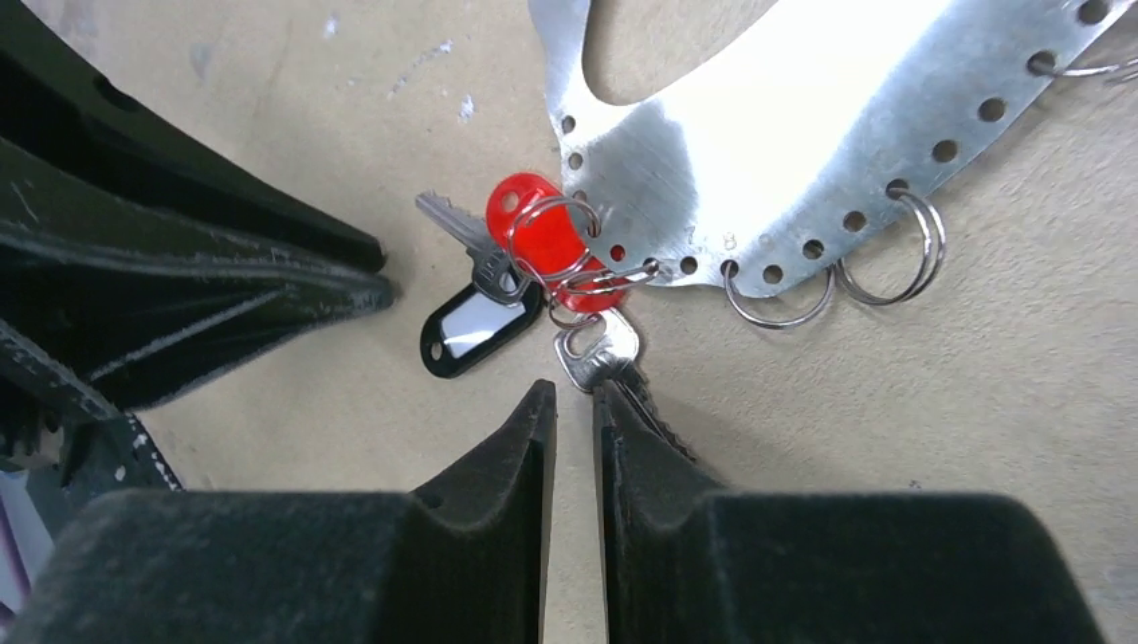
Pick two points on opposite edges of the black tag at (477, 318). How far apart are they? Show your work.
Real size ≈ 2.1 cm
Endpoints: (460, 292), (498, 348)
Size in the image = √((498 − 460)² + (348 − 292)²) = 68 px
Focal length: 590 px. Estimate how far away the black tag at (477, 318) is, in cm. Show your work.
Distance = focal length × real size ÷ size in the image = 590 × 2.1 ÷ 68 = 18.2 cm
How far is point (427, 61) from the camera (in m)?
0.179
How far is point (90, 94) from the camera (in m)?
0.126
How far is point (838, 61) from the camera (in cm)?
12.1
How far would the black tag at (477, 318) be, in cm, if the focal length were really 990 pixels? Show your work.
Distance = focal length × real size ÷ size in the image = 990 × 2.1 ÷ 68 = 30.6 cm
